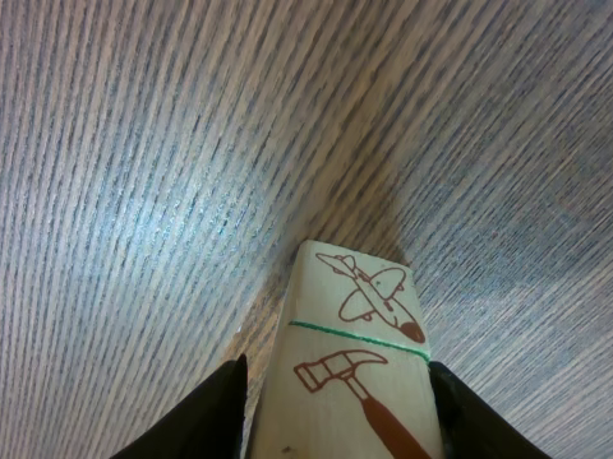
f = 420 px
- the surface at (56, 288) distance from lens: 0.122 m
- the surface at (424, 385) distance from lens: 0.074 m
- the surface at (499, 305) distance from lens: 0.110 m
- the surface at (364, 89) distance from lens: 0.085 m
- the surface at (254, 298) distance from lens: 0.116 m
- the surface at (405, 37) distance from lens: 0.080 m
